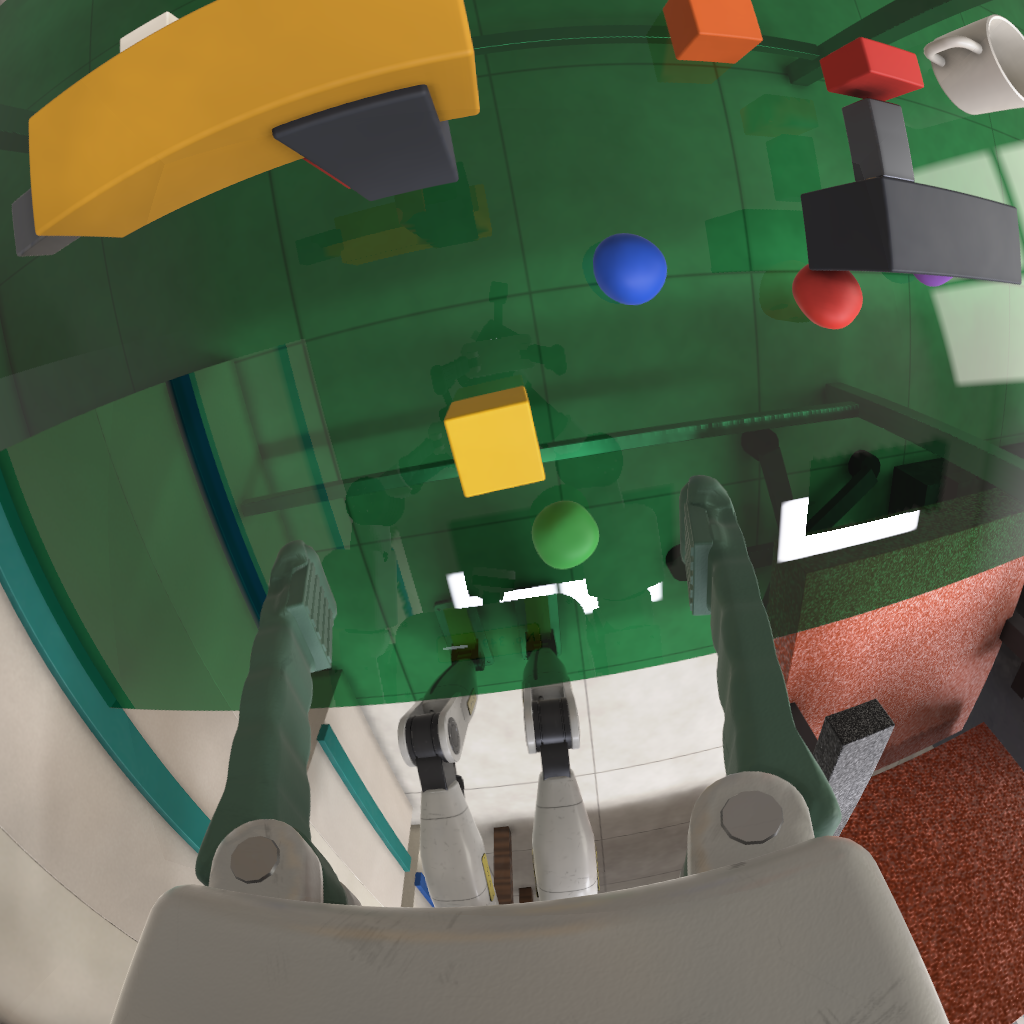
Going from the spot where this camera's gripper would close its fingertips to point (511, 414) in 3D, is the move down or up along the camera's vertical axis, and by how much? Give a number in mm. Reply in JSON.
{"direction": "up", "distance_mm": 74}

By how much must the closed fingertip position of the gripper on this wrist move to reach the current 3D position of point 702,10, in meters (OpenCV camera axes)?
(0.130, -0.344, 0.030)

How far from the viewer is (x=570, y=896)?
2.210 feet

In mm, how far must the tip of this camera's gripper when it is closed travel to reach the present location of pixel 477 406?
175

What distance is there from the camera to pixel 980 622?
0.676 metres

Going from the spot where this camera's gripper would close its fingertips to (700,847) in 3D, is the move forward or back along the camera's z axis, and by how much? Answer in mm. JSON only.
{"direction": "back", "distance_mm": 120}

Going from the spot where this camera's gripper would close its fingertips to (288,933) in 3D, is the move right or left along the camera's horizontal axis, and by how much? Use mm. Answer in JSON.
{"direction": "left", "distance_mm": 22}

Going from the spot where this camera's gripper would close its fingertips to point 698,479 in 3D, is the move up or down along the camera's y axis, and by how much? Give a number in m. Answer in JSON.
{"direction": "up", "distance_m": 0.023}

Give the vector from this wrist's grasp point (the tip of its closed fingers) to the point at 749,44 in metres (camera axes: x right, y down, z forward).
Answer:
(0.168, -0.335, 0.046)

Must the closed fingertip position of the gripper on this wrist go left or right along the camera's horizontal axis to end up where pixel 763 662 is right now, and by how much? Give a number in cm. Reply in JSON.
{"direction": "right", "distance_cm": 5.4}

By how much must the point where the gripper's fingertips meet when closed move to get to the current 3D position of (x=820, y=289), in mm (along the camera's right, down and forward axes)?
(220, -169, 116)

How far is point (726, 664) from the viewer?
0.100 meters

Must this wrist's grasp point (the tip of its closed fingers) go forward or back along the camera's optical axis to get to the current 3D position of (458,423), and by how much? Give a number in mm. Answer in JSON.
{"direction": "forward", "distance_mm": 142}

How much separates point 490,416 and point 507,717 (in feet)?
4.379

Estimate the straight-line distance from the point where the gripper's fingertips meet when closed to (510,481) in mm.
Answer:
162

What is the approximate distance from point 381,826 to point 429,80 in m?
1.648

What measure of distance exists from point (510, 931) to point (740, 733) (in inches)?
2.10

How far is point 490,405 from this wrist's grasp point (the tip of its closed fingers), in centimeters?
16.8

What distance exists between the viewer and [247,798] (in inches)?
3.01

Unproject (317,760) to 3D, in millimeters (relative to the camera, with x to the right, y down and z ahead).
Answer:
(-475, 606, 1093)
